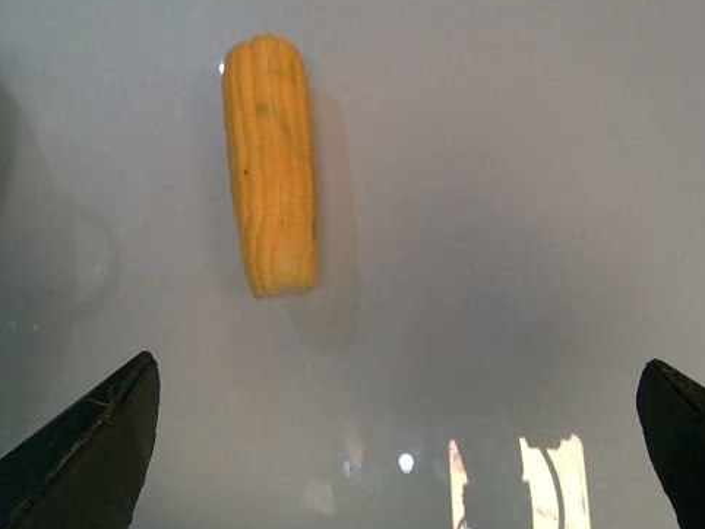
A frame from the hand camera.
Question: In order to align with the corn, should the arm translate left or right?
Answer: Left

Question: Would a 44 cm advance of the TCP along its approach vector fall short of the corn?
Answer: Nope

